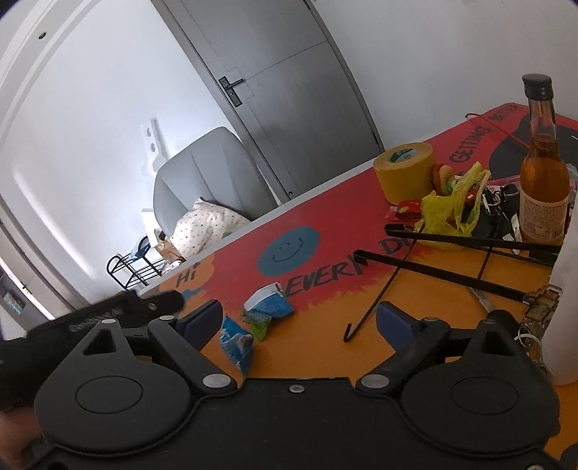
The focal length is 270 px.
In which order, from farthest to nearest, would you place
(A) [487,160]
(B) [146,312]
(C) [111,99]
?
(C) [111,99] > (A) [487,160] > (B) [146,312]

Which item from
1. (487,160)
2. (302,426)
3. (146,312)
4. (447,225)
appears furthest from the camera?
(487,160)

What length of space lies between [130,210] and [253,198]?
5.127 ft

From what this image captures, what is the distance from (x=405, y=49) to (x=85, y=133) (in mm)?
2211

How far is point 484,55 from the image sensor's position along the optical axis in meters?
0.41

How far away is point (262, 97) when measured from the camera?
160.9 cm

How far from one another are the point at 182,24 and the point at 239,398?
202.4 cm

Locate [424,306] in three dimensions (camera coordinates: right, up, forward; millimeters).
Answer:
(107, -57, 204)

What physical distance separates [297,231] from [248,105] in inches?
61.05

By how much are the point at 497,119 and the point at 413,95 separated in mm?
709

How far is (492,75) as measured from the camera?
1.402ft

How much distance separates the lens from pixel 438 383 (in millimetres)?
51

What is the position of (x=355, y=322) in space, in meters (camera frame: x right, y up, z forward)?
(0.052, -0.075, 0.229)

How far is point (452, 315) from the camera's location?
0.601 ft

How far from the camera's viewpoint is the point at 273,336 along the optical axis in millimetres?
264

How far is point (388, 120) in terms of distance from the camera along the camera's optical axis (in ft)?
4.68

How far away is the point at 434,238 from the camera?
0.23m

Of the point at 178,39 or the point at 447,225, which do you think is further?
the point at 178,39

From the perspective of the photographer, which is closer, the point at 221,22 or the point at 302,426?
the point at 302,426

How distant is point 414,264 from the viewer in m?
0.22

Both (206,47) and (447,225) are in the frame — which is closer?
(447,225)

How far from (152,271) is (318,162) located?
1721mm

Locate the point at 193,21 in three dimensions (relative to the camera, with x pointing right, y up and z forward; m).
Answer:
(-0.687, 1.427, 1.245)
